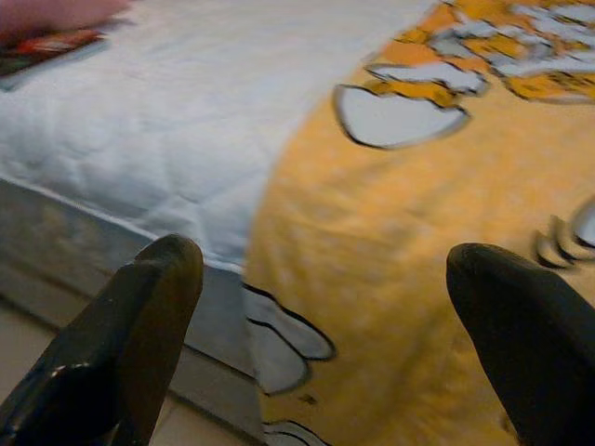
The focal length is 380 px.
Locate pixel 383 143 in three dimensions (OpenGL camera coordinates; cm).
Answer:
(7.6, 6.9, -34.0)

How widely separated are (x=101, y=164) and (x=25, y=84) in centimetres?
22.3

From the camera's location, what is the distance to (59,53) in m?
0.597

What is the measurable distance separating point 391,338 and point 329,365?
7.3cm

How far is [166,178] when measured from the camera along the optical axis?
40.3 cm

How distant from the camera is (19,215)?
541 millimetres

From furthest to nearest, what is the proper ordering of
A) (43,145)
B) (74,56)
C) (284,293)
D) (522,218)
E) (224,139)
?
(74,56) → (43,145) → (224,139) → (284,293) → (522,218)

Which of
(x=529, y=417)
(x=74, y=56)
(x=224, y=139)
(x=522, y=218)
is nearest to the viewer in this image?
(x=529, y=417)

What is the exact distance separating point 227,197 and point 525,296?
0.321 metres

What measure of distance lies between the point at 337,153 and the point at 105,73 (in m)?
0.439

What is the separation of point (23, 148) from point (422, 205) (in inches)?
20.42

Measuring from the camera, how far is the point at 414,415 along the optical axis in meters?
0.307

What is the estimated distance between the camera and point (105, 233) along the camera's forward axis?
1.482 feet

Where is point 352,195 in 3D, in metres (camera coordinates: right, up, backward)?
(0.045, 0.020, -0.315)

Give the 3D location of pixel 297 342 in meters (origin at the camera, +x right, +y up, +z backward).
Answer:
(-0.001, -0.113, -0.345)

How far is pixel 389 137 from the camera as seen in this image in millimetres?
344

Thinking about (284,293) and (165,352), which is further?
(284,293)

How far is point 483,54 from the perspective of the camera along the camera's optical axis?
50.5 centimetres

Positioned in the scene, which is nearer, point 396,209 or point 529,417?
point 529,417

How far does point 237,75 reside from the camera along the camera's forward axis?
0.535m

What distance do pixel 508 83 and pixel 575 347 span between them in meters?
0.408

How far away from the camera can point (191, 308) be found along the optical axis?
0.095 meters

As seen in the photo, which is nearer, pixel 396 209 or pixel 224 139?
pixel 396 209
